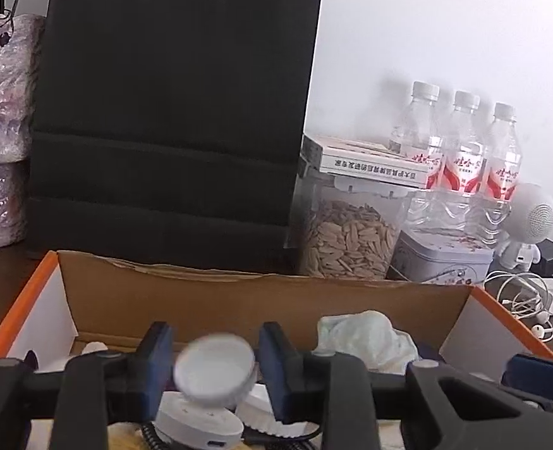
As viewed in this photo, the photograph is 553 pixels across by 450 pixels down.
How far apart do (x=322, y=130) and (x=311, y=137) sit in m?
0.078

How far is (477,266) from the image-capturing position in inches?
19.61

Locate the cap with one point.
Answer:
[215, 373]

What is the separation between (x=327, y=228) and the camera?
466mm

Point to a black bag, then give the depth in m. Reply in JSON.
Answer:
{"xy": [177, 90], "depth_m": 0.411}

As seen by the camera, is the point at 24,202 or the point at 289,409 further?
the point at 24,202

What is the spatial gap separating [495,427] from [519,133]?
64.2 cm

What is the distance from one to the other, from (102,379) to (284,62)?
0.371 meters

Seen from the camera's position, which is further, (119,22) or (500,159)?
(500,159)

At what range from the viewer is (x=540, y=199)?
0.572m

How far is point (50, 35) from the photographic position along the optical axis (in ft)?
1.228

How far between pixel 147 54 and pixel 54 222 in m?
0.186

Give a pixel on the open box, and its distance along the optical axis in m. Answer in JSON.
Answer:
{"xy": [251, 293], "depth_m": 0.328}

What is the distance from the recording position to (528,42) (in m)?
0.563

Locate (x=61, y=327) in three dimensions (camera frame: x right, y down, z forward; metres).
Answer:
(-0.141, 0.069, 0.285)

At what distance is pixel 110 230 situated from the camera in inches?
17.24

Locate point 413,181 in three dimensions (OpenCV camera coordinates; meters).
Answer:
(0.118, -0.037, 0.395)

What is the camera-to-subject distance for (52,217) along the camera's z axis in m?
0.426

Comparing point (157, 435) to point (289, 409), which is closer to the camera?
point (289, 409)

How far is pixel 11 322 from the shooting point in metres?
0.207
